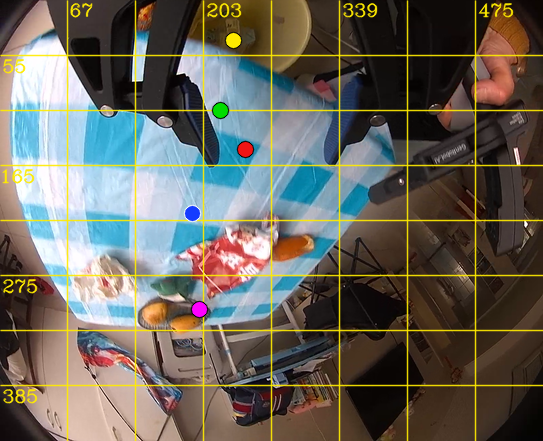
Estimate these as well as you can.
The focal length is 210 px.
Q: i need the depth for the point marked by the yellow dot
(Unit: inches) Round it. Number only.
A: 13
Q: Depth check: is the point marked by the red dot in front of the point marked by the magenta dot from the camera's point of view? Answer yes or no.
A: Yes
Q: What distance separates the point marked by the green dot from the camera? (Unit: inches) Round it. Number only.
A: 6
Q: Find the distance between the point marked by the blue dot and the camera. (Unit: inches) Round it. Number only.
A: 9
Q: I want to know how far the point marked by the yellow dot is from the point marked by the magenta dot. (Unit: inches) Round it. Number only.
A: 22
